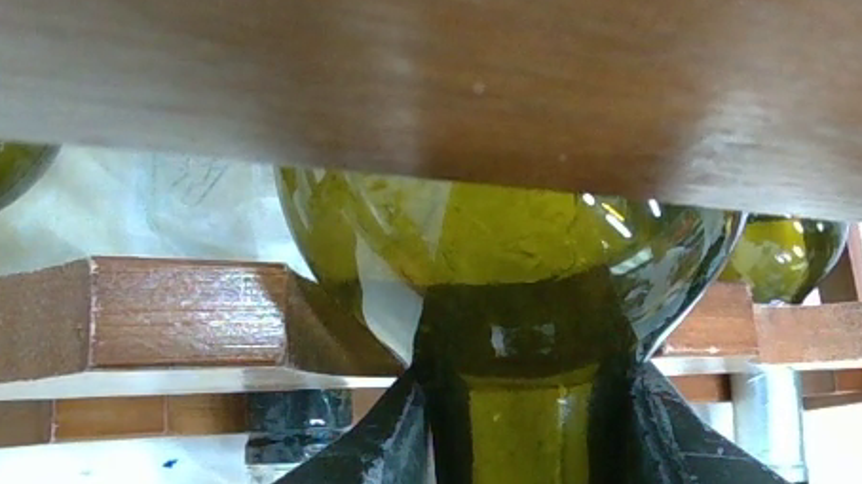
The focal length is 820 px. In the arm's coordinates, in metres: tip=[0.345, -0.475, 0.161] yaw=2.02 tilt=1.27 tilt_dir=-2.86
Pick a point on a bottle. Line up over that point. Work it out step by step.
Bottle: pixel (521, 289)
Going straight down, the gripper lands at: (532, 377)
Offset right in the picture ≈ -0.022 m
Offset up in the picture ≈ 0.001 m
Picture right, in the arm's axes = (cos(yaw), sin(yaw)) = (cos(2.02), sin(2.02)) = (-0.434, 0.901)
Picture up, in the arm's axes = (-sin(yaw), cos(yaw)) = (-0.901, -0.434)
Move = offset right · picture right + offset up · picture up = -0.022 · (-0.434, 0.901) + 0.001 · (-0.901, -0.434) = (0.009, -0.020) m
Goal = tip + move = (0.345, -0.475) + (0.009, -0.020) = (0.354, -0.495) m
Distance to move = √(0.009² + (-0.020)²) = 0.022 m
Lined up to begin with (within 0.02 m)? 0.022 ≥ 0.02, so no
